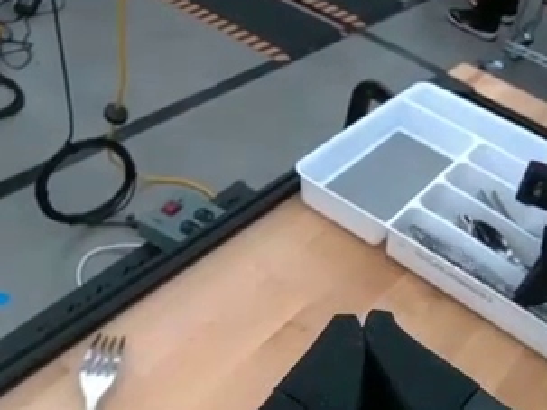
Q1. how far apart the spot at [271, 275] and the spot at [159, 6]
(Unit: feet) Roughly is fine. Digits only.
A1. 9

Q2. Tell me which of the spot at [482, 306] and the spot at [83, 130] sits nearer to the lens.
A2. spot at [482, 306]

Q3. what depth is the spot at [194, 134] at
(Unit: feet) Roughly is fine. Digits only.
A3. 7

Q4. Judging by depth only, is the spot at [46, 129] nearer to the viewer than the spot at [517, 67]?
A4. yes

Q5. distance camera the spot at [271, 275]
(Unit: feet) Roughly is fine. Digits only.
A5. 2

Q6. The spot at [159, 6] is how far from the camera (feet)? Roughly is fine. Digits only.
A6. 10

